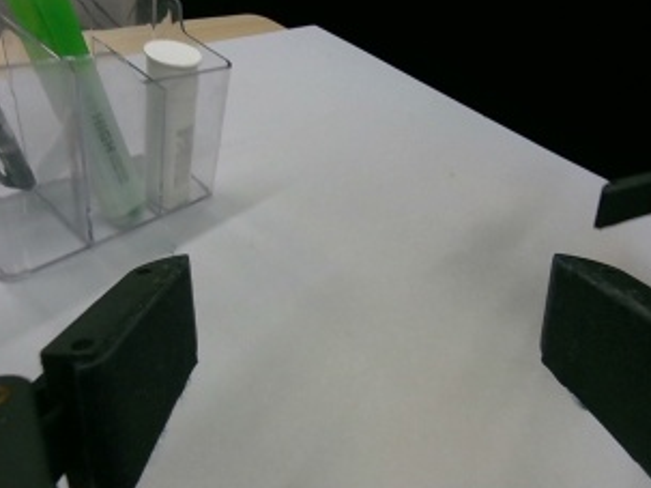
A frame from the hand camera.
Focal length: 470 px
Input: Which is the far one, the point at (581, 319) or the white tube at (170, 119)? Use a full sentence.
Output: Out of the point at (581, 319) and the white tube at (170, 119), the one further from the camera is the white tube at (170, 119).
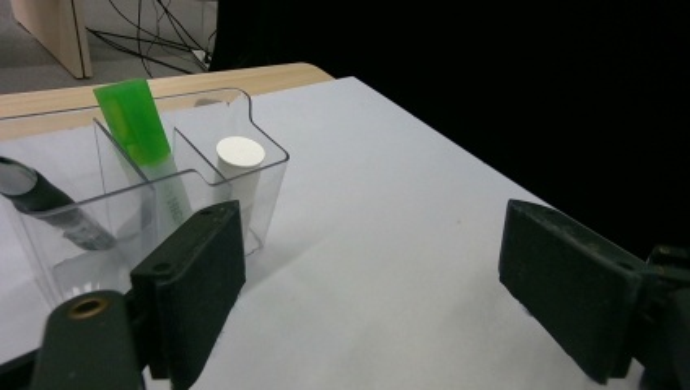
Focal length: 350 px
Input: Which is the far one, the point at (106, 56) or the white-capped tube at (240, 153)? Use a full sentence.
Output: Out of the point at (106, 56) and the white-capped tube at (240, 153), the one further from the camera is the point at (106, 56).
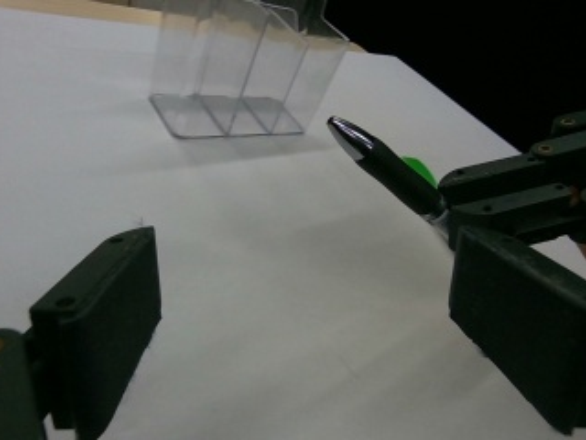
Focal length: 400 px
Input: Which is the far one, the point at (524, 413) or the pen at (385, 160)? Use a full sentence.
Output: Out of the point at (524, 413) and the pen at (385, 160), the one further from the camera is the point at (524, 413).
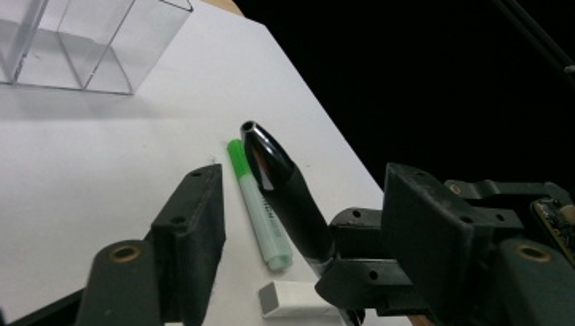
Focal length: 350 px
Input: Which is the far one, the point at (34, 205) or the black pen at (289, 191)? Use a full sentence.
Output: Out of the point at (34, 205) and the black pen at (289, 191), the one further from the camera is the point at (34, 205).
